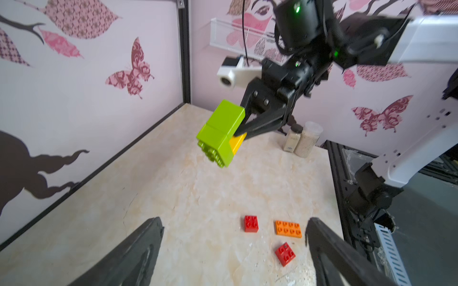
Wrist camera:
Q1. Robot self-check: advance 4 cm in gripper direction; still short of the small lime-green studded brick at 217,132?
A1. yes

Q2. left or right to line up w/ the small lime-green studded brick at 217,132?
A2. left

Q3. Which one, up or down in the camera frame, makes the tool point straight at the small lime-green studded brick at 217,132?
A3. up

